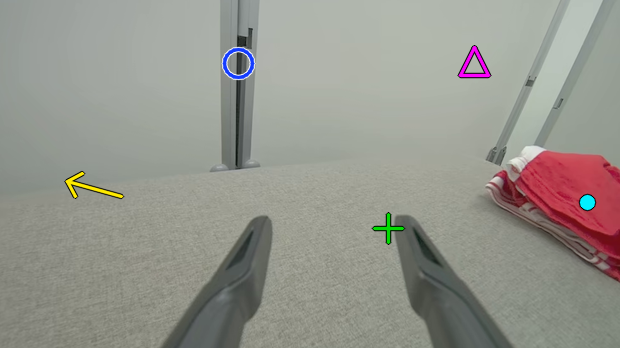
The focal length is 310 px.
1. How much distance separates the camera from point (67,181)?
About 0.537 m from the camera.
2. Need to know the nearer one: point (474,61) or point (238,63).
Closer: point (238,63)
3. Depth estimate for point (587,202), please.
Around 0.297 m.
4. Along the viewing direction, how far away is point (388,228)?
Point (388,228) sits about 0.289 m away.
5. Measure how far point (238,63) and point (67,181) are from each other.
Looks like 0.350 m.
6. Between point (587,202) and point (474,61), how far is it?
Just about 0.683 m.
